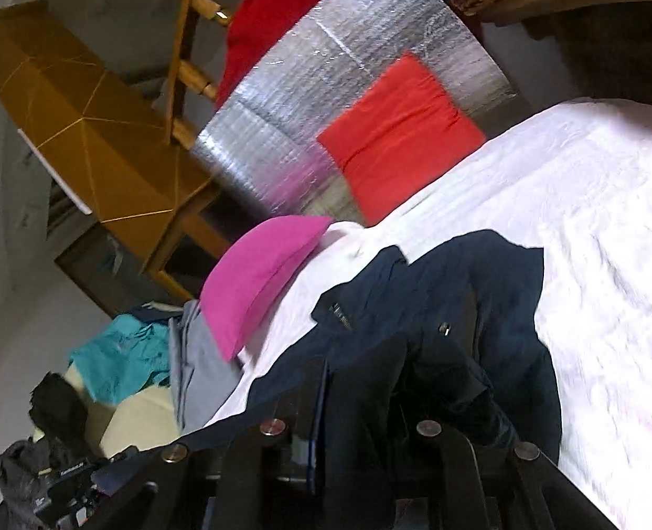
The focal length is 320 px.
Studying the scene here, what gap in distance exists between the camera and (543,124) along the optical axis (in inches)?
18.99

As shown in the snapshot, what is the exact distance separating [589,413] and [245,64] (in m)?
1.176

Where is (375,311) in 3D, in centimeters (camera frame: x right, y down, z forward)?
(6.6, 6.2, 42.3)

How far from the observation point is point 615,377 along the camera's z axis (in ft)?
0.521

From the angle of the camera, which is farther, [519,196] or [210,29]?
[210,29]

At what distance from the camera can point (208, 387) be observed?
805 mm

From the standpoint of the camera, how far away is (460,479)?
0.176 feet

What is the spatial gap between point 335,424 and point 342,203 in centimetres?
111.6

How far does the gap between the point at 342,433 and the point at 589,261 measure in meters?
0.313

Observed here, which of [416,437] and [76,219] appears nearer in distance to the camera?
[416,437]

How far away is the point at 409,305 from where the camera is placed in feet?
1.250

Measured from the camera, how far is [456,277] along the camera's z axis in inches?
13.45

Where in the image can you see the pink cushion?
(260,273)

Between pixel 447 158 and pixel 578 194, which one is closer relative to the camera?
pixel 578 194

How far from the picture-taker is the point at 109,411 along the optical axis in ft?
2.638

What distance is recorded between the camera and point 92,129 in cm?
90.9

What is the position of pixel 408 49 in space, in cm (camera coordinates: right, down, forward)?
(23.1, -64.4, 77.8)

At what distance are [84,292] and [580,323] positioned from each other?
5.039 meters

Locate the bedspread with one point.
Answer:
(628, 252)

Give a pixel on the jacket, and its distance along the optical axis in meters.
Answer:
(497, 289), 0.289 meters
